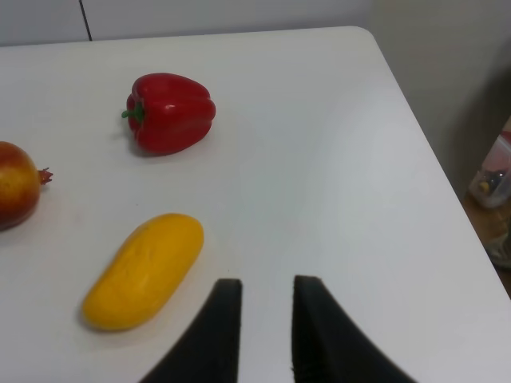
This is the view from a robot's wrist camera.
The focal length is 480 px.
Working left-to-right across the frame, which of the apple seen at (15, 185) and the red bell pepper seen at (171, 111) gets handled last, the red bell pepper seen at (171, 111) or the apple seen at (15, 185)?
the red bell pepper
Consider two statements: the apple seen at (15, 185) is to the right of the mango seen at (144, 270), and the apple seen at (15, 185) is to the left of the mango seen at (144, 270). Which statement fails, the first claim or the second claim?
the first claim
